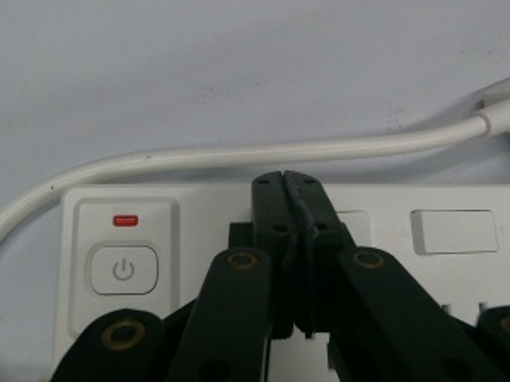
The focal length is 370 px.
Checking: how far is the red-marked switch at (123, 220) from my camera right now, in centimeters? About 10.4 centimeters from the camera.
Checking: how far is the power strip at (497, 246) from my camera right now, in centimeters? About 11.8 centimeters from the camera.
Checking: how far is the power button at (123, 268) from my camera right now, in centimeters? About 10.1 centimeters from the camera.
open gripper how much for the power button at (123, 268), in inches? I'd say 0.5 inches.
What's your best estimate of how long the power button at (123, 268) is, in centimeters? 1.8 centimeters end to end.
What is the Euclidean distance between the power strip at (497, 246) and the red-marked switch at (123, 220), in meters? Estimated: 0.116 meters.
